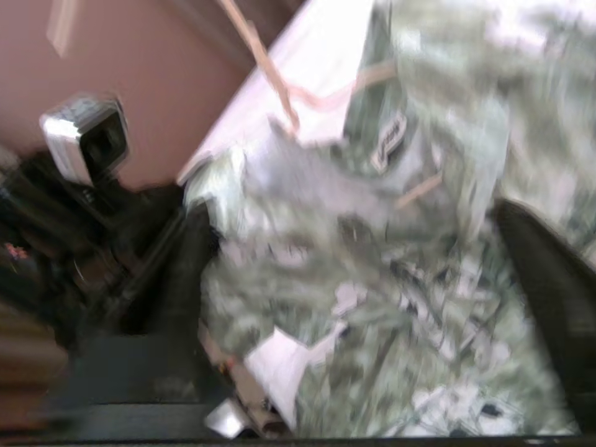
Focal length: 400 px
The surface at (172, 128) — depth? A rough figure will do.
Around 1.7 metres.
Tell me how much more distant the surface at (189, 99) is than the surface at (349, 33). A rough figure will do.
It's 0.9 metres deeper.
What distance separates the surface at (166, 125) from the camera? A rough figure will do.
The camera is 1.6 metres from the surface at (166, 125).
